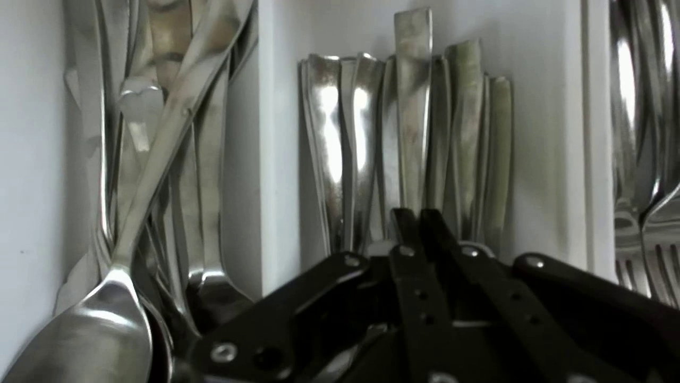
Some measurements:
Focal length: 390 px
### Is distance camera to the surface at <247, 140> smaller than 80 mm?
No

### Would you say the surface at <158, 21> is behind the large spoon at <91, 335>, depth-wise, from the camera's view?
Yes

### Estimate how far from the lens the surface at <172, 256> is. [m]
0.180 m

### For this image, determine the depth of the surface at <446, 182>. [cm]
18.5 cm

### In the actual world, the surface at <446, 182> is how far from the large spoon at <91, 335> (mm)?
168 mm

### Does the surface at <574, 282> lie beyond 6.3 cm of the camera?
Yes

